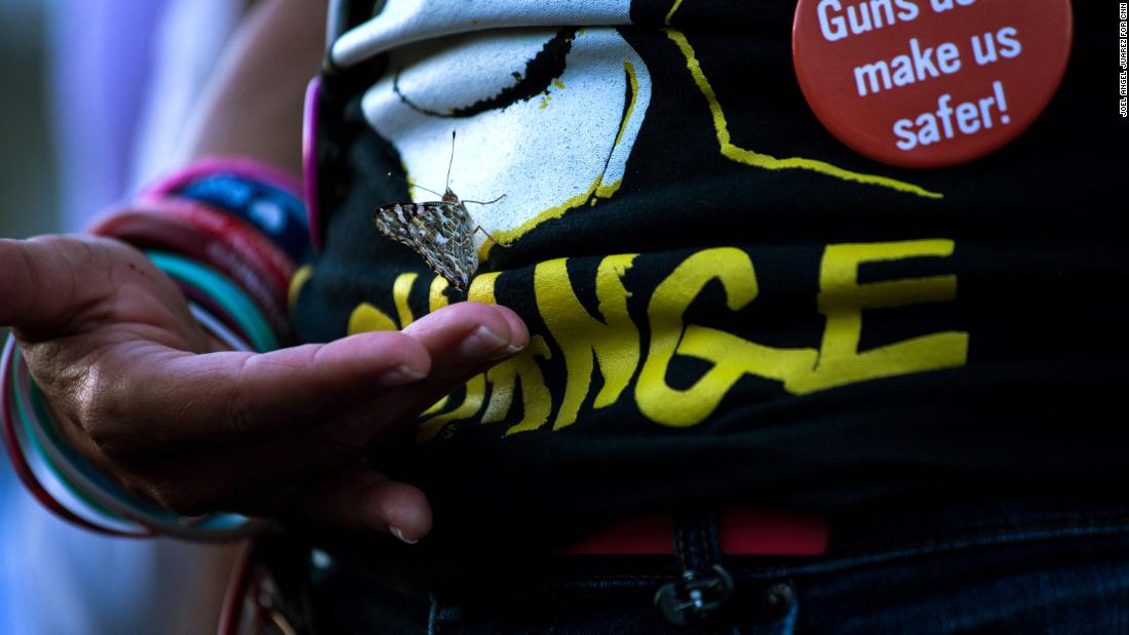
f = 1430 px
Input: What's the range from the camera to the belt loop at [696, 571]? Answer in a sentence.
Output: The z-distance from the camera to the belt loop at [696, 571] is 34.7 cm.
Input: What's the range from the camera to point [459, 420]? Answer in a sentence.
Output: The z-distance from the camera to point [459, 420] is 37.6 cm.
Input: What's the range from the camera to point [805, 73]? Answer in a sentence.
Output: The z-distance from the camera to point [805, 73] is 34.4 cm.
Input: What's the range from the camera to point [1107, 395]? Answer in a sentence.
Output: The z-distance from the camera to point [1107, 395] is 33.0 cm.
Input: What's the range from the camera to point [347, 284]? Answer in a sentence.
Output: The z-distance from the camera to point [347, 284] is 41.5 cm.
